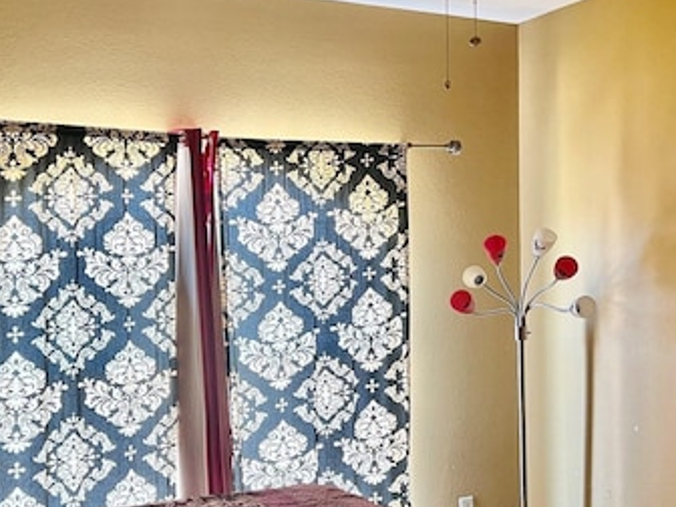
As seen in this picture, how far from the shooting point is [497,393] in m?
4.88

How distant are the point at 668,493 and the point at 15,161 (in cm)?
282

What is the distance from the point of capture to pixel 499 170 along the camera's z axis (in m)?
4.93

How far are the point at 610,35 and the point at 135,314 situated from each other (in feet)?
7.55

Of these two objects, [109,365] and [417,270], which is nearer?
[109,365]

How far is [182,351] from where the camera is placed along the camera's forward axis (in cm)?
407

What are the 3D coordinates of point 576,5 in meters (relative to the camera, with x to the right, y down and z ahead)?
(1.05, -1.10, 4.62)

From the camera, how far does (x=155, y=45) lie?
410 cm

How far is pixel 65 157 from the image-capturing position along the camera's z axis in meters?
3.85

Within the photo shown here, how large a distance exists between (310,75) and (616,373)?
5.94 feet

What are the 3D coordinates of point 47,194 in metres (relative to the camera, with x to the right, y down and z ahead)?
(-1.07, -0.22, 3.81)

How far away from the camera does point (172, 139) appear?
407cm

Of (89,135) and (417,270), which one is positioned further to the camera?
(417,270)

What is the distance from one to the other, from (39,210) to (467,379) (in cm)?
211

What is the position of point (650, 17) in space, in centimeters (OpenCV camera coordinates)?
(126, -95, 423)

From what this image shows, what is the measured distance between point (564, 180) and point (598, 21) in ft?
2.32

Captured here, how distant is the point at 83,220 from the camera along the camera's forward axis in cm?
388

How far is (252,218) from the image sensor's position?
425cm

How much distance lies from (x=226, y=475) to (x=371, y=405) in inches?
29.8

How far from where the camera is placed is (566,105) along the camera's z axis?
469 cm
